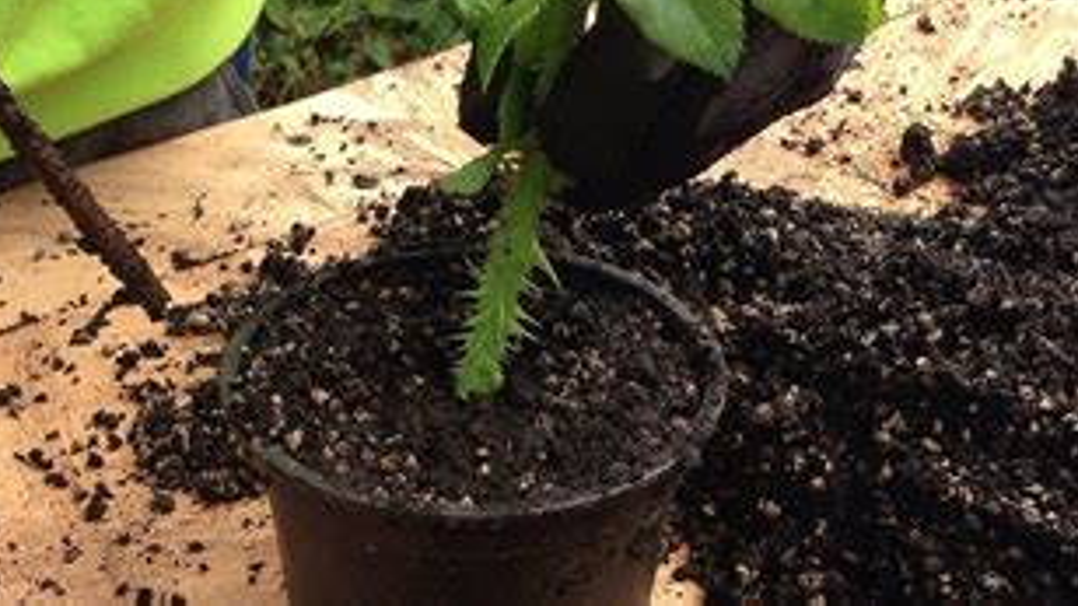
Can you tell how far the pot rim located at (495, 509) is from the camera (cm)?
66.1
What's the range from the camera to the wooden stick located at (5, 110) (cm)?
76.1
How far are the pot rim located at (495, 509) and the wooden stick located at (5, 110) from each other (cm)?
16.8
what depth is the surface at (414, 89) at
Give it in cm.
97.5
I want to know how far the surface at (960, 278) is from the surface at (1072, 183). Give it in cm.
10.2
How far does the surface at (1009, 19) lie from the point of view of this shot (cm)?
99.9
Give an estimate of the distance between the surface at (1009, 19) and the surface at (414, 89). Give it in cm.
18.7
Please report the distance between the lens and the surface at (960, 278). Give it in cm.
78.9
